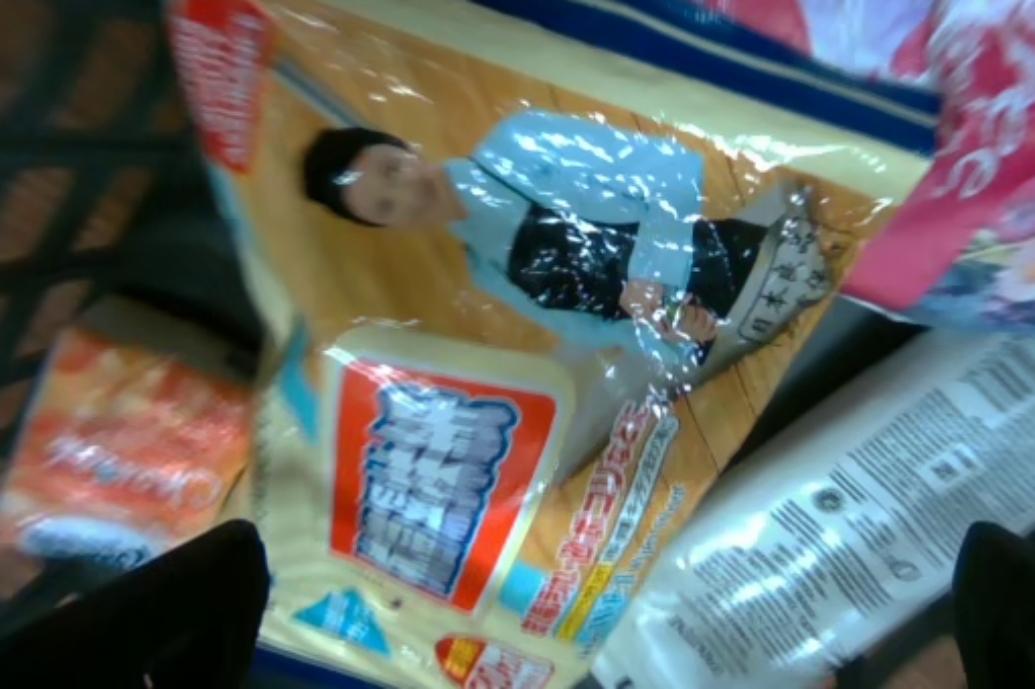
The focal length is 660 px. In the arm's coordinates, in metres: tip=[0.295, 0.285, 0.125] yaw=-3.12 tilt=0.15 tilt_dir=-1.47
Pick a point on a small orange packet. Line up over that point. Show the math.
Small orange packet: at (130, 458)
Where the gripper would land: (597, 417)
Error right in the picture: about -0.121 m
Error up in the picture: about -0.023 m
Picture right, in the arm's axes = (cos(yaw), sin(yaw)) = (cos(-3.12), sin(-3.12)) = (-1.000, -0.022)
Picture up, in the arm's axes = (-sin(yaw), cos(yaw)) = (0.022, -1.000)
Move = error right * picture right + error up * picture up = -0.121 * (-1.000, -0.022) + (-0.023) * (0.022, -1.000) = (0.120, 0.026) m
New position = tip + move = (0.295, 0.285) + (0.120, 0.026) = (0.415, 0.311) m
Length of the move = sqrt(0.120^2 + 0.026^2) = 0.123 m
Lined up before moving (within 0.02 m)? 0.123 >= 0.02, so no
